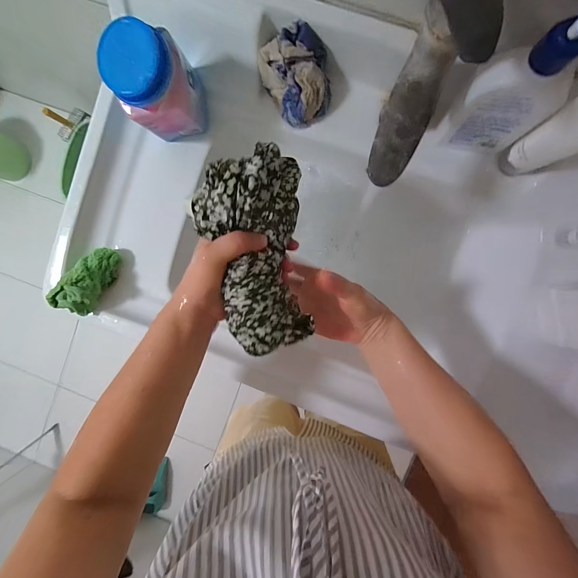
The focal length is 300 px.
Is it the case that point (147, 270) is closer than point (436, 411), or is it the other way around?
point (436, 411)

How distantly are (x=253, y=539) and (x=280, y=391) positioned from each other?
20.0 cm

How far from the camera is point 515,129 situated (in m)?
0.330

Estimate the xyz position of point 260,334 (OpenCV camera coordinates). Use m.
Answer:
(-0.028, 0.044, 0.285)

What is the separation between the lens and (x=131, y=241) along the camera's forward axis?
45.9 centimetres

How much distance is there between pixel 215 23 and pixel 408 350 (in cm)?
46.3

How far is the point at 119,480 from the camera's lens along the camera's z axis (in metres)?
0.267

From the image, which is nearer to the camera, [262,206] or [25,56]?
[262,206]

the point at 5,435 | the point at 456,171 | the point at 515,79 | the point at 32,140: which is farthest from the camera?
the point at 5,435

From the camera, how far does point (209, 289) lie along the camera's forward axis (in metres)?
0.285

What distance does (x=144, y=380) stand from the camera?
281 millimetres

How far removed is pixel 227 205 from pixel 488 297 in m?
0.415

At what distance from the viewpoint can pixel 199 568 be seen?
0.201 meters

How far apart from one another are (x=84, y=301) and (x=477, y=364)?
1.904 feet

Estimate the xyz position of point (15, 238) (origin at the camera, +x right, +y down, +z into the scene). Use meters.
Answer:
(-1.500, -0.280, 1.624)

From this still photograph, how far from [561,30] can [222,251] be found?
1.046 feet

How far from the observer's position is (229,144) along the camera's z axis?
0.439 m

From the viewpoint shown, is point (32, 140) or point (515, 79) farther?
point (32, 140)

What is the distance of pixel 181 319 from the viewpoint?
0.290 metres

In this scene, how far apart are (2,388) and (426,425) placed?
2058 mm

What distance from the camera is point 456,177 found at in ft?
1.361

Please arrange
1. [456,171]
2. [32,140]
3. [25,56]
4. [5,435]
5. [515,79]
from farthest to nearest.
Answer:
[5,435] → [32,140] → [25,56] → [456,171] → [515,79]

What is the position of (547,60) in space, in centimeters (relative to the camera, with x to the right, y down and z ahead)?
(21.2, -18.7, 24.3)
